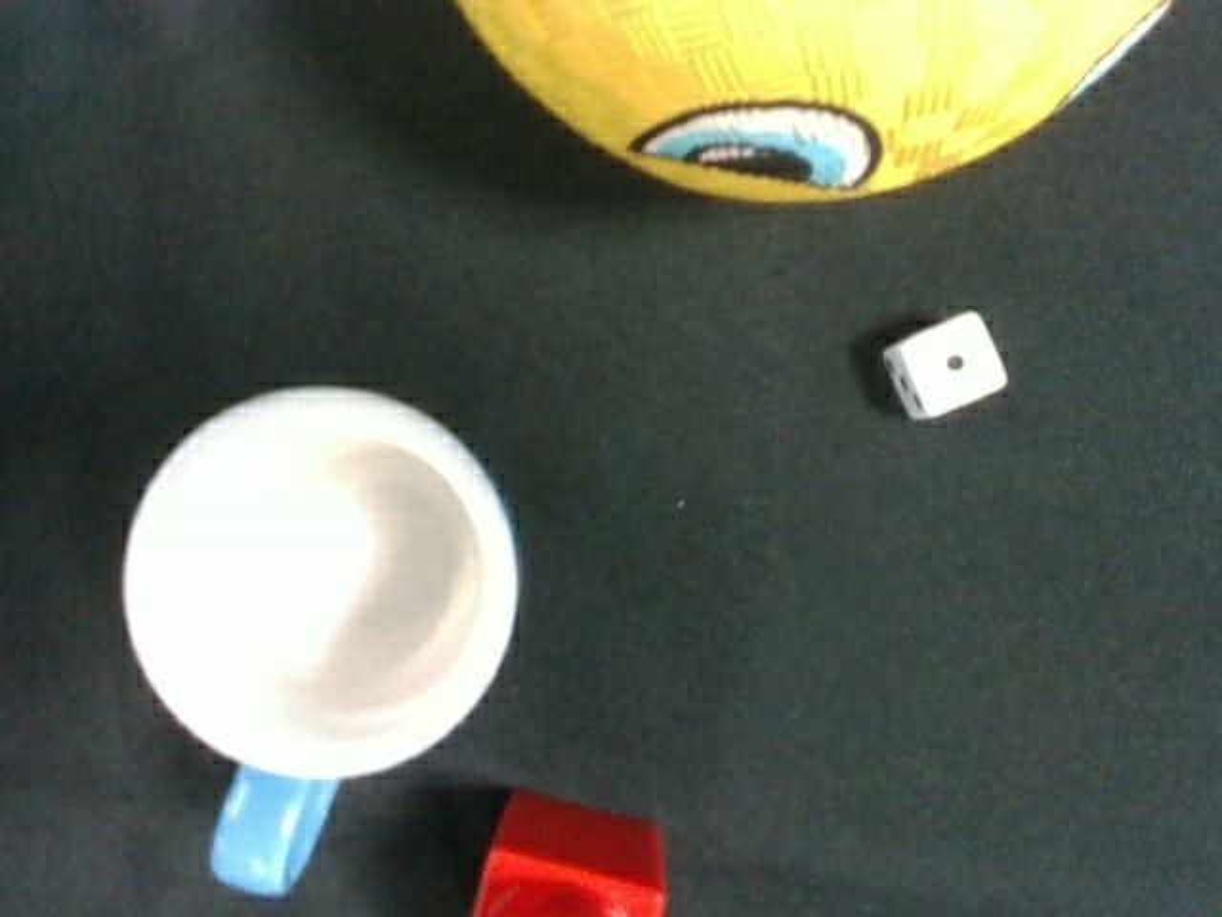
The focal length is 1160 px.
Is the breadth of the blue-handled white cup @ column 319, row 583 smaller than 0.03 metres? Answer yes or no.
No

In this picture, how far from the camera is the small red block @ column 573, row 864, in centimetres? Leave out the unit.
20.3

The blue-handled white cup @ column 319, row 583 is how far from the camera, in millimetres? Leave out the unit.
226

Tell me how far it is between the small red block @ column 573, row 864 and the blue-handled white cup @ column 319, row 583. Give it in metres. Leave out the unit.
0.072

